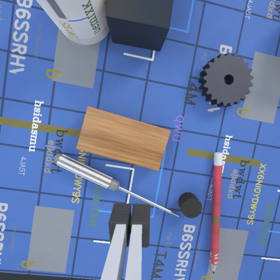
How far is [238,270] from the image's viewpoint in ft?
0.757

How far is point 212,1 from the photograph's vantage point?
198mm

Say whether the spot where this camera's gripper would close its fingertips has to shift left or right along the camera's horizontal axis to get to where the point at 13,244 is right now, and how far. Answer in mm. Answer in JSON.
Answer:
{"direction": "left", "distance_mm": 128}

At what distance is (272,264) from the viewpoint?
232 mm

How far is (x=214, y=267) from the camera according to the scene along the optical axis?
22.1 cm

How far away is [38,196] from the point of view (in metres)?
0.213

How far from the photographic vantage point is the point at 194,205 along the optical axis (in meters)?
0.202

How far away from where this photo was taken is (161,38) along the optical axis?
169 millimetres

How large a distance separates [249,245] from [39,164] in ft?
0.842

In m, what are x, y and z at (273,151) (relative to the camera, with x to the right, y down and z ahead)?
(0.154, 0.014, 0.217)

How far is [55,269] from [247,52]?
31.4cm

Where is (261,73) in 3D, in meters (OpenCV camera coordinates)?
(0.134, -0.073, 0.207)

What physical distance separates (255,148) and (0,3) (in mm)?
295

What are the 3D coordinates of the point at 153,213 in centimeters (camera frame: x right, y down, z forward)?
(1.6, 8.2, 21.9)

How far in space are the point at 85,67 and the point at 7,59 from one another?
0.072 metres

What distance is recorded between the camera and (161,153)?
0.189 meters

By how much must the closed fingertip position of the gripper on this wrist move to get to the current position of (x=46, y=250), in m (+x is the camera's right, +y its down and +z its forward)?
(-0.095, 0.075, 0.104)

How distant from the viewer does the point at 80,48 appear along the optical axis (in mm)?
199

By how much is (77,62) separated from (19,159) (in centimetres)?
11.4

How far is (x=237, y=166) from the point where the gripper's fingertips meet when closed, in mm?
154

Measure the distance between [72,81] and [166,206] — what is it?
0.543ft
